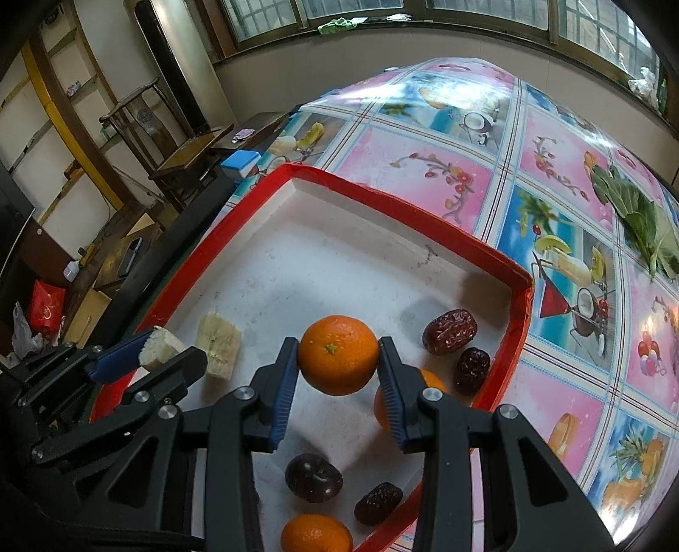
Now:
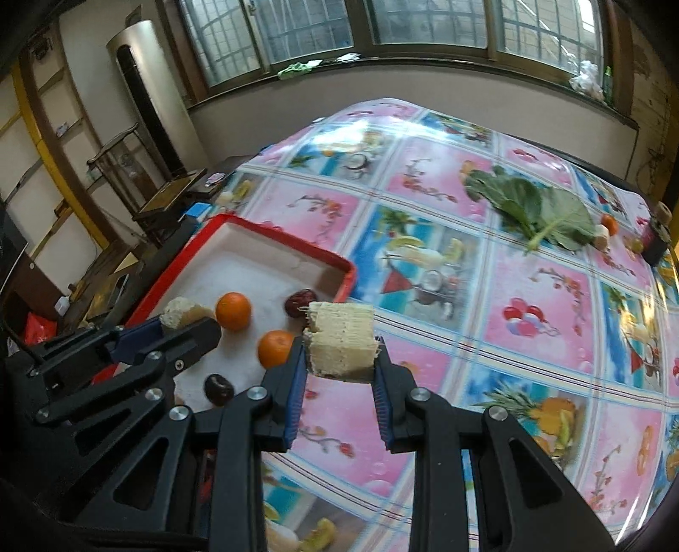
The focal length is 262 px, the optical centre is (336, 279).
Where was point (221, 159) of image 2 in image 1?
[249, 115]
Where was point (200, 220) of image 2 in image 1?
[244, 173]
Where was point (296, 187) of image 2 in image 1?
[398, 140]
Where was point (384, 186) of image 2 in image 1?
[517, 162]
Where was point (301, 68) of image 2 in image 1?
[345, 24]
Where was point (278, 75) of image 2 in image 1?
[318, 30]
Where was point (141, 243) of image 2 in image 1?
[157, 203]
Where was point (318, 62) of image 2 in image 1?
[364, 19]
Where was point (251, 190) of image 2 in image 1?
[326, 137]
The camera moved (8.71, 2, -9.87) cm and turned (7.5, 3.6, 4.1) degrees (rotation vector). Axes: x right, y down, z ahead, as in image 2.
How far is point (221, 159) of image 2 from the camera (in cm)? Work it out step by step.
Match in image 1: (249, 115)
Lens distortion: too large to triangulate
Estimated depth: about 165.0 cm
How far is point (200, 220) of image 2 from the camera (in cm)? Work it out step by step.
Match in image 1: (244, 173)
Lens distortion: too large to triangulate
Estimated depth: about 33.8 cm
